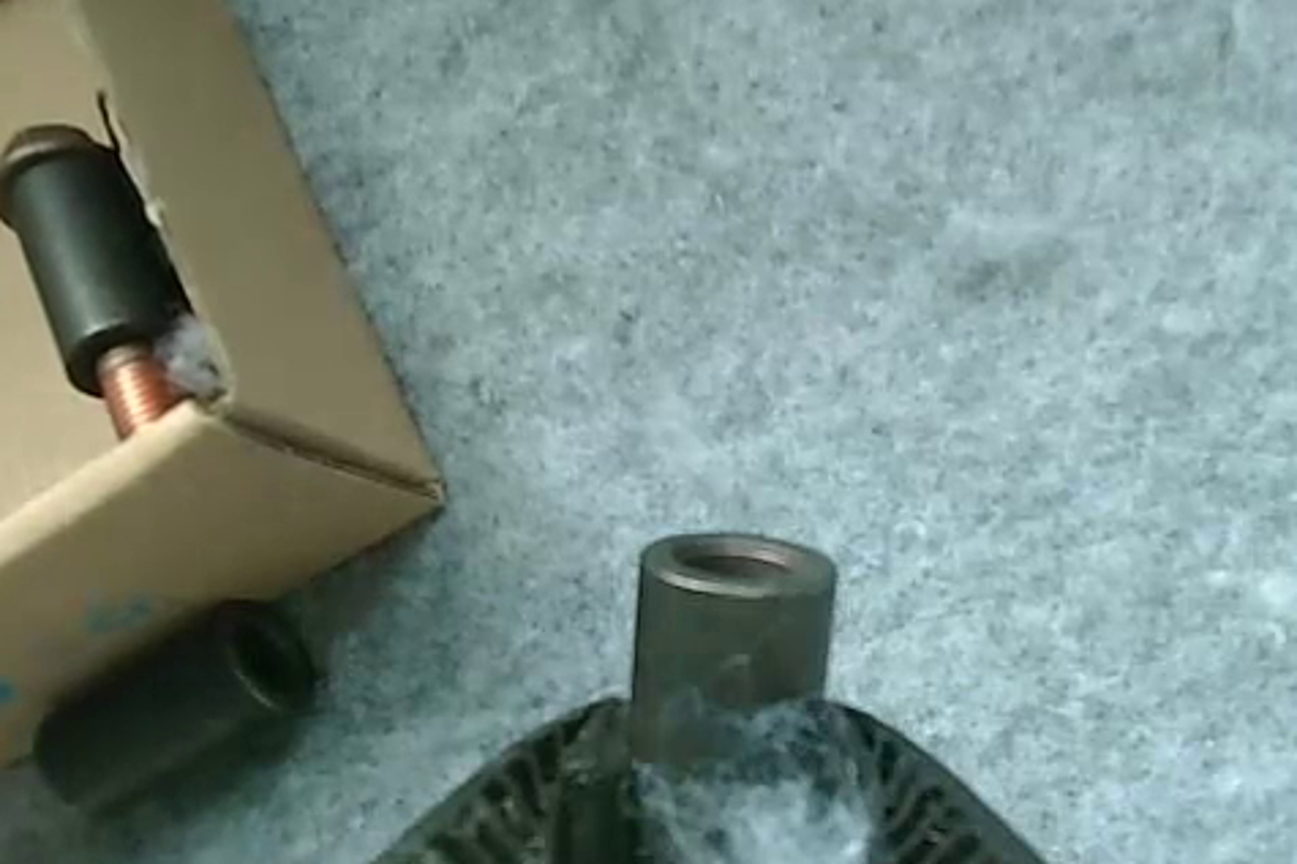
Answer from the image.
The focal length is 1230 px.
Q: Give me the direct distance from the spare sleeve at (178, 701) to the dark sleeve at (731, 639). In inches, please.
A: approximately 4.0in
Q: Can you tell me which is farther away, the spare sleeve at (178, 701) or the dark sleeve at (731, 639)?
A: the spare sleeve
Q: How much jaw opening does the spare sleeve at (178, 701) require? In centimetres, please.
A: approximately 1.7cm
